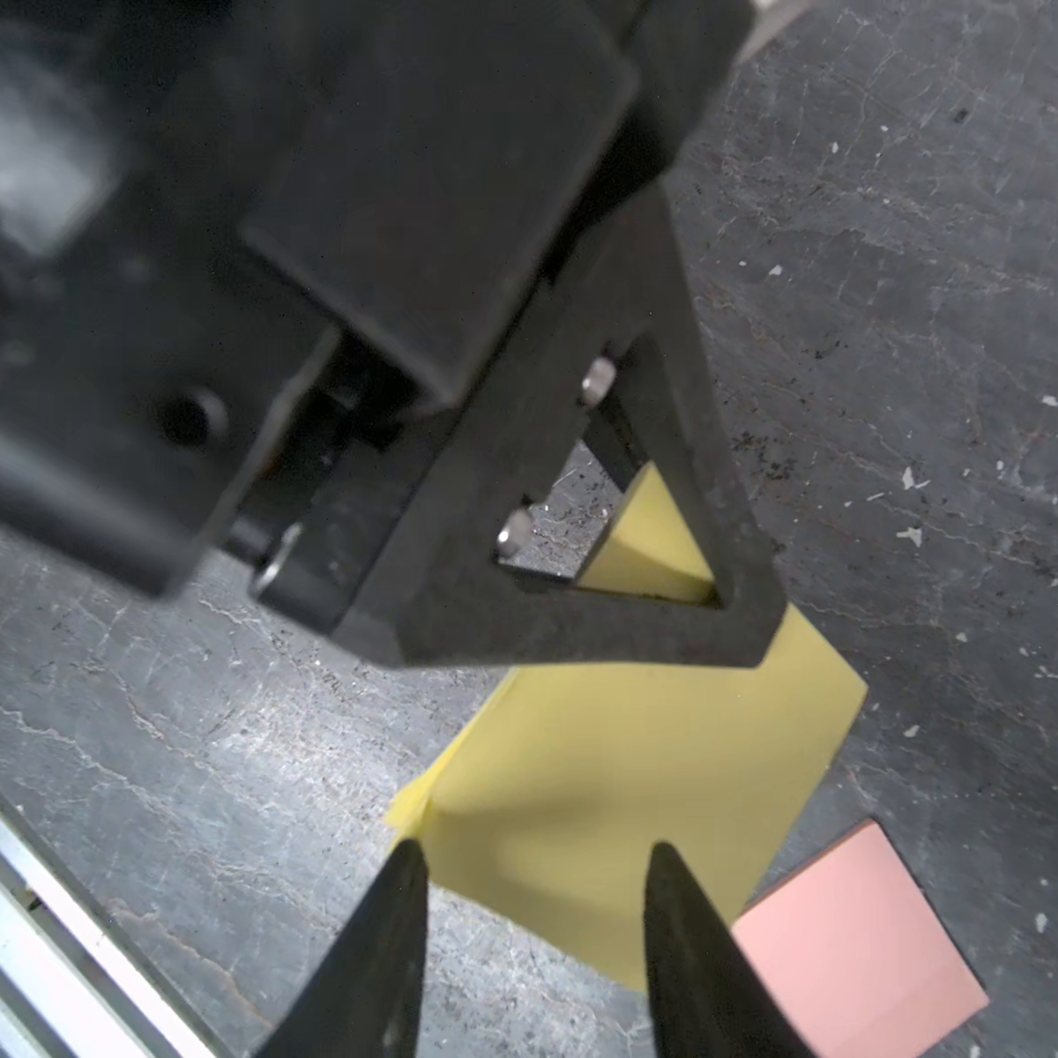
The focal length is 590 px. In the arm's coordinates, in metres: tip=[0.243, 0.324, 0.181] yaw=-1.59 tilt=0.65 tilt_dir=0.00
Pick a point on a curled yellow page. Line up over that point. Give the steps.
Curled yellow page: at (599, 762)
Going straight down, the gripper lands at: (546, 855)
Offset right in the image ≈ 0.010 m
Offset up in the image ≈ 0.014 m
Image right, in the arm's axes = (cos(yaw), sin(yaw)) = (cos(-1.59), sin(-1.59)) = (-0.019, -1.000)
Image up, in the arm's axes = (-sin(yaw), cos(yaw)) = (1.000, -0.019)
Move = offset right · image right + offset up · image up = 0.010 · (-0.019, -1.000) + 0.014 · (1.000, -0.019) = (0.014, -0.010) m
New position = tip + move = (0.243, 0.324) + (0.014, -0.010) = (0.257, 0.314) m
Distance to move = √(0.014² + (-0.010)²) = 0.017 m
Lined up before the move (within 0.02 m)? 0.017 < 0.02, so yes
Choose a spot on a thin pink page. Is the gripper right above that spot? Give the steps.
Thin pink page: at (852, 953)
Going straight down, the gripper lands at: (546, 855)
Offset right in the image ≈ 0.128 m
Offset up in the image ≈ -0.083 m
Image right, in the arm's axes = (cos(yaw), sin(yaw)) = (cos(-1.59), sin(-1.59)) = (-0.019, -1.000)
Image up, in the arm's axes = (-sin(yaw), cos(yaw)) = (1.000, -0.019)
Move = offset right · image right + offset up · image up = 0.128 · (-0.019, -1.000) + (-0.083) · (1.000, -0.019) = (-0.085, -0.126) m
New position = tip + move = (0.243, 0.324) + (-0.085, -0.126) = (0.158, 0.198) m
Distance to move = √((-0.085)² + (-0.126)²) = 0.152 m
Lined up (within 0.02 m)? 0.152 ≥ 0.02, so no
